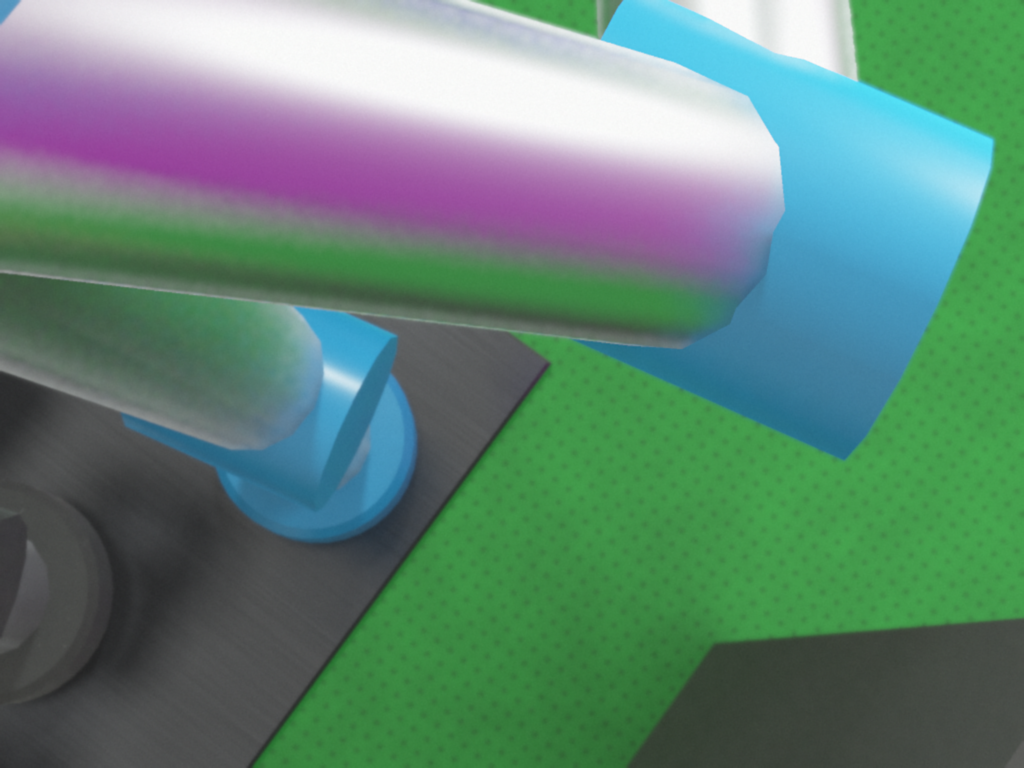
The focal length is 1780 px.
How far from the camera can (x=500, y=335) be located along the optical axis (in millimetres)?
817

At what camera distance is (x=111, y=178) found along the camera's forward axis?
0.218 m

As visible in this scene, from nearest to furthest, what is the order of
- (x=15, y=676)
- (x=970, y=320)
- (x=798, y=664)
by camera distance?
(x=15, y=676) → (x=798, y=664) → (x=970, y=320)

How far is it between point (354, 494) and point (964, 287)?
1.152m

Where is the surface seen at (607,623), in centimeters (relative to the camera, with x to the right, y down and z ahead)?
(9.3, 23.3, 173.7)

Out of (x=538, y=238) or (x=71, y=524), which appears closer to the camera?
(x=538, y=238)

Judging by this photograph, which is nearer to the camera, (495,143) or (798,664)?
(495,143)

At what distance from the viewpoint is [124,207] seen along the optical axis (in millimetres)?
223

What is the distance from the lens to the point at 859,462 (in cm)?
176.1

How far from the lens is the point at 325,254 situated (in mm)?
249

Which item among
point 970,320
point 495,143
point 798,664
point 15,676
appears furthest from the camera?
point 970,320

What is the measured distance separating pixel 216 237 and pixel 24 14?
4.2 centimetres

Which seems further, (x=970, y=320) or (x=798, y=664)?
(x=970, y=320)

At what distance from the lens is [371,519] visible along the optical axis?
773 millimetres

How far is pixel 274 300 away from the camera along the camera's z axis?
0.257 m

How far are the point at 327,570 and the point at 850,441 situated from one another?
49.9 centimetres

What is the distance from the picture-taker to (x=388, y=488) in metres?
0.771

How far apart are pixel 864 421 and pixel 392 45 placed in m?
0.122

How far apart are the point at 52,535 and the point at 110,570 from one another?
0.123ft

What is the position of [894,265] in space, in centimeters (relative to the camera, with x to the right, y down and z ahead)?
(6.6, -2.1, 31.0)

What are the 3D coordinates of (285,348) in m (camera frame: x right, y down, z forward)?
(-0.064, -0.010, 0.504)

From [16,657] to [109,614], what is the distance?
0.157ft

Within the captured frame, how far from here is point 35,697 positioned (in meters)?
0.782
